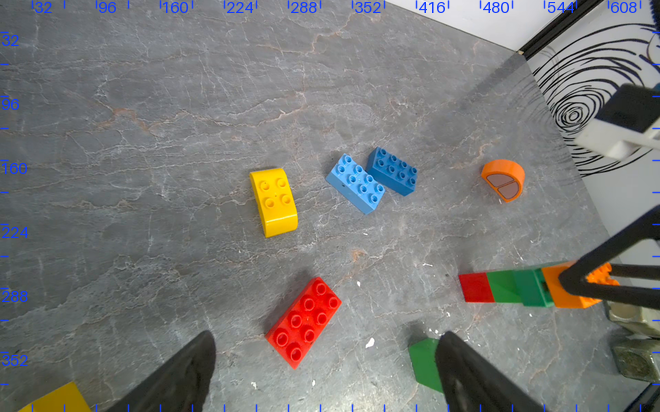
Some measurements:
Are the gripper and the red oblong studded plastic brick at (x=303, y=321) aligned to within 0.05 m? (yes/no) no
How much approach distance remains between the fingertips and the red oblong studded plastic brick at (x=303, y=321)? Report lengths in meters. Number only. 0.071
